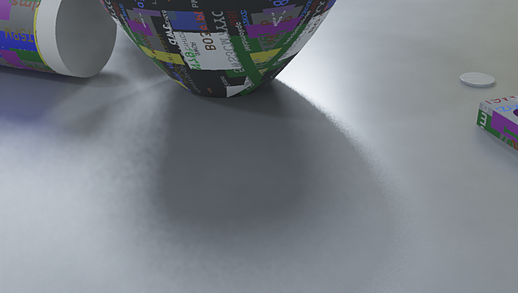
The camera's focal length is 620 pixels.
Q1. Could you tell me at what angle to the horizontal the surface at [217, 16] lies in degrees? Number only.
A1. 67

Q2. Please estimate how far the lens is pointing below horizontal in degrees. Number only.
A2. 28

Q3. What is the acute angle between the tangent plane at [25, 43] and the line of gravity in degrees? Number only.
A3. 6

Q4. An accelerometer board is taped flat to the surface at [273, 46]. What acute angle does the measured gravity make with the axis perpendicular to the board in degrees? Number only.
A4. 57

